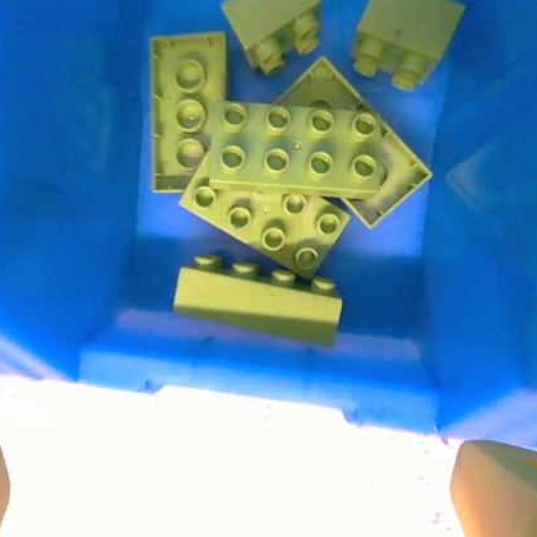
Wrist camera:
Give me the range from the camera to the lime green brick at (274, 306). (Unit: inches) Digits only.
8
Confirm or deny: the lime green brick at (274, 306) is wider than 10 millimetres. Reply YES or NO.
YES
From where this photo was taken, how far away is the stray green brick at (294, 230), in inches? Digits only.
8
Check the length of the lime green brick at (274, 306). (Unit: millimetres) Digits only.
64
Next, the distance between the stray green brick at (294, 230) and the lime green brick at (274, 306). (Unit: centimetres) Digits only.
3
